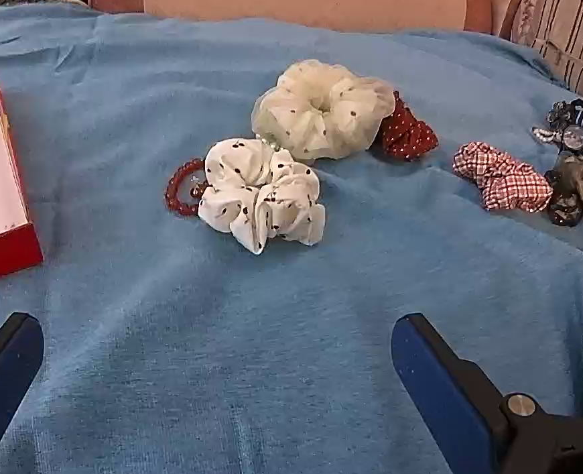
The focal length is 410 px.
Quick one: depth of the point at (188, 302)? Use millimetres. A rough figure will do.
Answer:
210 millimeters
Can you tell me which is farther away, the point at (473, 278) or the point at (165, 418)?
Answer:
The point at (473, 278)
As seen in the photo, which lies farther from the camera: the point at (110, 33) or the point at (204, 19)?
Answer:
The point at (204, 19)
